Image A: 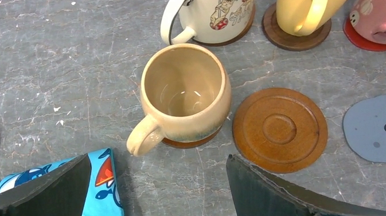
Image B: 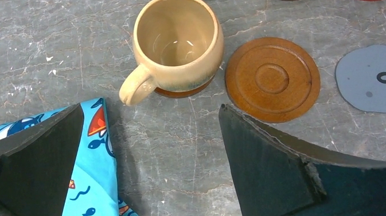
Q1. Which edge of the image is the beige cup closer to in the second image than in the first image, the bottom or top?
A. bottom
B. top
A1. B

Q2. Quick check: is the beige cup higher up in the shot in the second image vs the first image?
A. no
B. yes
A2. B

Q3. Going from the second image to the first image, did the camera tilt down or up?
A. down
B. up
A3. B

